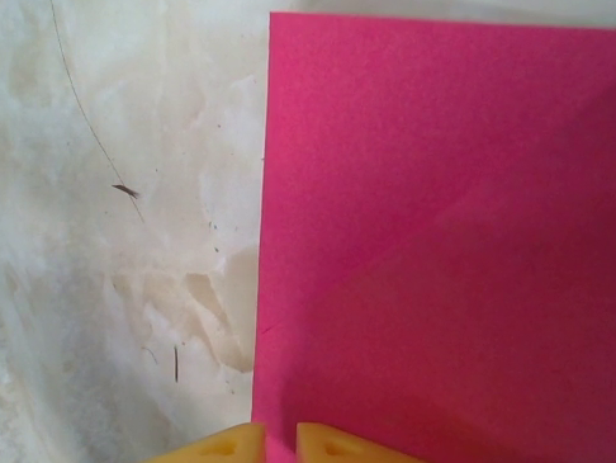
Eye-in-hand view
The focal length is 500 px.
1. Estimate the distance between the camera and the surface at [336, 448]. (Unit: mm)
about 78 millimetres
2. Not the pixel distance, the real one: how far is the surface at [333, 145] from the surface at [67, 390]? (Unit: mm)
about 149 millimetres
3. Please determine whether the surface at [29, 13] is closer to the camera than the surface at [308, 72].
no
